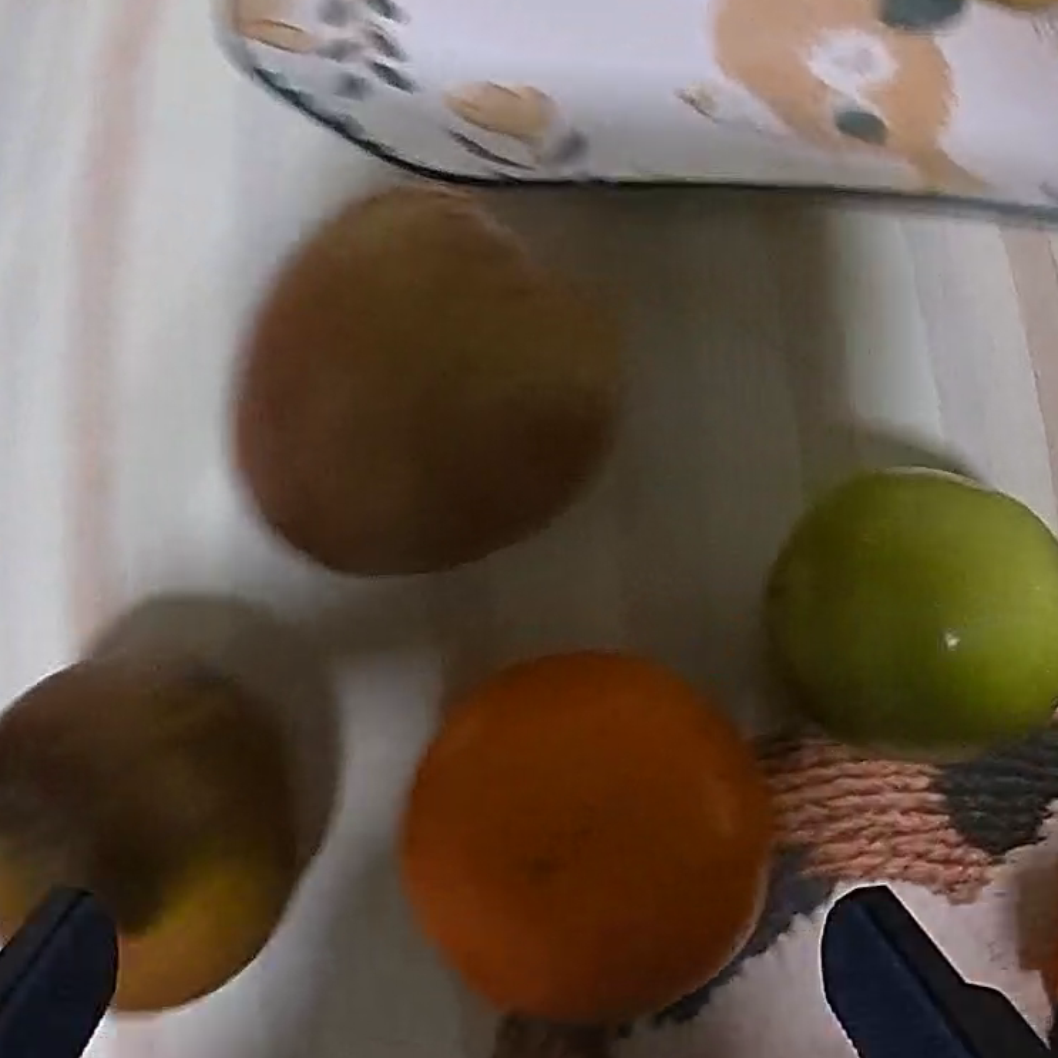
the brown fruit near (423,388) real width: 5.7 cm
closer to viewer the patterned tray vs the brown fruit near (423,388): the brown fruit
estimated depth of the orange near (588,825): 12.5 cm
